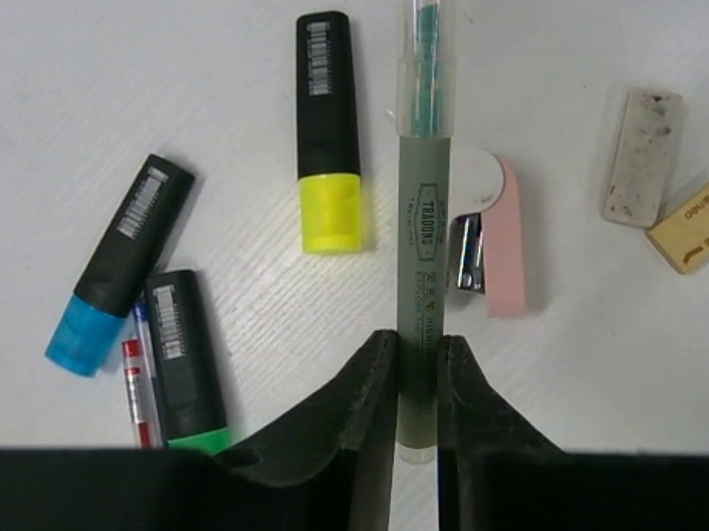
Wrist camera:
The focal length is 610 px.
Q1. Is the yellow highlighter at (329, 179)'s width bigger than 4 cm? Yes or no?
A1. No

Q2. Please tell me how long the yellow highlighter at (329, 179) is. Reply in plain English.
A2. My estimate is 10.4 cm.

